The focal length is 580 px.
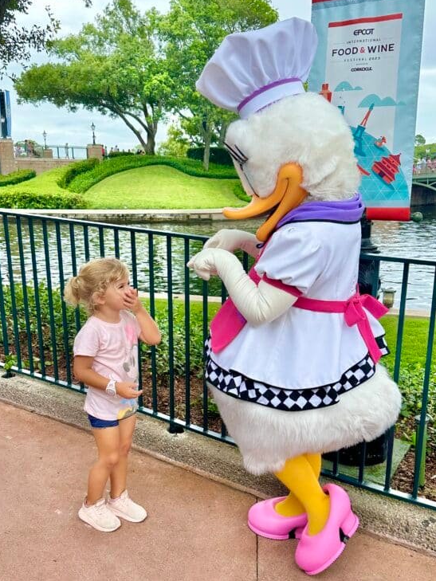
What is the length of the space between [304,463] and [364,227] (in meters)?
1.16

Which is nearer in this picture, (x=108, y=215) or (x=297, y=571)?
(x=297, y=571)

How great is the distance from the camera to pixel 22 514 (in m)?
2.47

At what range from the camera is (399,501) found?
2.46 m

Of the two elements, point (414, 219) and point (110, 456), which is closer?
point (110, 456)

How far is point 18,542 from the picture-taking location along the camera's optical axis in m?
2.29

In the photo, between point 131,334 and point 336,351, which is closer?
point 336,351

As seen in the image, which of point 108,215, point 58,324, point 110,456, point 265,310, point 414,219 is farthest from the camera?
point 108,215

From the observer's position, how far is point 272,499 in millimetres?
2456

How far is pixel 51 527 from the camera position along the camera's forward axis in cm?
239

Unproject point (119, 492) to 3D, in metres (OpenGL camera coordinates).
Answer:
(-0.43, -0.87, -2.46)

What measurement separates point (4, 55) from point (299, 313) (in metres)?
8.84

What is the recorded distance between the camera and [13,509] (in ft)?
8.21

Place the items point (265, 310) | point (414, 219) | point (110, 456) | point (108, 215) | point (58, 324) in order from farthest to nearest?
point (108, 215) → point (58, 324) → point (414, 219) → point (110, 456) → point (265, 310)

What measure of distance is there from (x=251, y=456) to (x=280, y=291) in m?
0.63

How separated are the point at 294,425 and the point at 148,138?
45.2 metres

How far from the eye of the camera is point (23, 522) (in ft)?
7.93

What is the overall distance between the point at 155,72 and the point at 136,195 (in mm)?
11618

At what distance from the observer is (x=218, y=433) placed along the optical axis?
3002mm

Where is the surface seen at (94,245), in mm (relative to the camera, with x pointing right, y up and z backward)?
(-2814, 1027, -13257)

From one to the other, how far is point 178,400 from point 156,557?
4.38 feet

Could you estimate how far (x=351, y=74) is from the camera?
274 centimetres

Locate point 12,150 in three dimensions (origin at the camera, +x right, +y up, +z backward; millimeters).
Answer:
(-14716, 10004, -41927)
